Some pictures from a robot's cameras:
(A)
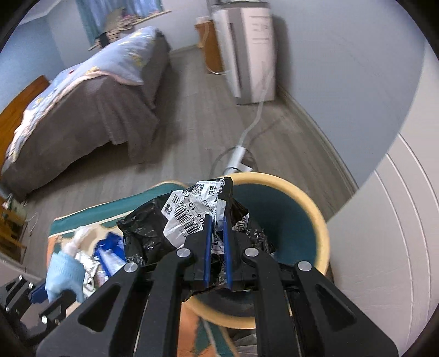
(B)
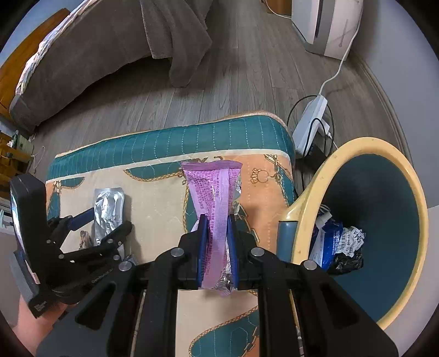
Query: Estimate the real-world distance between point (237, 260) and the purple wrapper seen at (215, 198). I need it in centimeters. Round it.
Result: 6 cm
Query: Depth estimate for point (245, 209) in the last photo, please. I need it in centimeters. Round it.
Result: 17 cm
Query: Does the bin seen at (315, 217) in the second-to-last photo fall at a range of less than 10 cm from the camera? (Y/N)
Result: N
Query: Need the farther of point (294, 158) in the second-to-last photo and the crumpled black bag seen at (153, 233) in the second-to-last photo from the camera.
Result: point (294, 158) in the second-to-last photo
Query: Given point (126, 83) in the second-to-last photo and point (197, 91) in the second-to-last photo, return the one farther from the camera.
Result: point (197, 91) in the second-to-last photo
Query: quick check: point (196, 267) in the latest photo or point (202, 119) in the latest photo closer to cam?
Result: point (196, 267) in the latest photo
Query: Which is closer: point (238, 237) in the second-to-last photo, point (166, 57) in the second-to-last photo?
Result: point (238, 237) in the second-to-last photo
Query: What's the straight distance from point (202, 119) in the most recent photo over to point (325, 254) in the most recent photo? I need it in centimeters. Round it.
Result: 49 cm
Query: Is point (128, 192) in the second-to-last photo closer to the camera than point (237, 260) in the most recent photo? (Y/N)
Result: N
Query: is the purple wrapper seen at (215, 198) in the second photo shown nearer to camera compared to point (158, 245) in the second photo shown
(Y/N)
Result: Y
